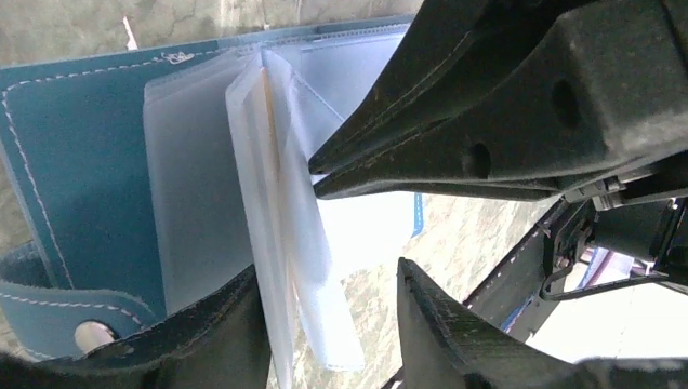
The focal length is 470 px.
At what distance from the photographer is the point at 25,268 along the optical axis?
4.57 inches

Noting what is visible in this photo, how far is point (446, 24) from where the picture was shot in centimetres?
9.8

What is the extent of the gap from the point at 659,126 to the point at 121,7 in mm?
123

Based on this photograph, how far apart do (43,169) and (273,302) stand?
0.064 metres

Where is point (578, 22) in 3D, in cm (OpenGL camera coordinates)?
(3.1, 2.3, -6.2)

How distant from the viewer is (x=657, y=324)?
3.027 ft

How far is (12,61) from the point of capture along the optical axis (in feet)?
0.358

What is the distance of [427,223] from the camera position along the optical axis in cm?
25.3

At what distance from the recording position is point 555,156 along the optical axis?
0.247ft

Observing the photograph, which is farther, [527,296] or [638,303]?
[638,303]

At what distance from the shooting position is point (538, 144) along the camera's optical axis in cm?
7.9

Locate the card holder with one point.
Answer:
[62,155]

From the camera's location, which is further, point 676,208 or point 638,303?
point 638,303

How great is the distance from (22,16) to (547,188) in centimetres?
13.7

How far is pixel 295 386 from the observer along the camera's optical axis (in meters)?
0.211

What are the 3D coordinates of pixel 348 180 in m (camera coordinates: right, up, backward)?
(0.002, 0.004, -0.144)

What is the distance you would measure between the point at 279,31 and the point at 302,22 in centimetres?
1.1

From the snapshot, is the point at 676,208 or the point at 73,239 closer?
the point at 73,239
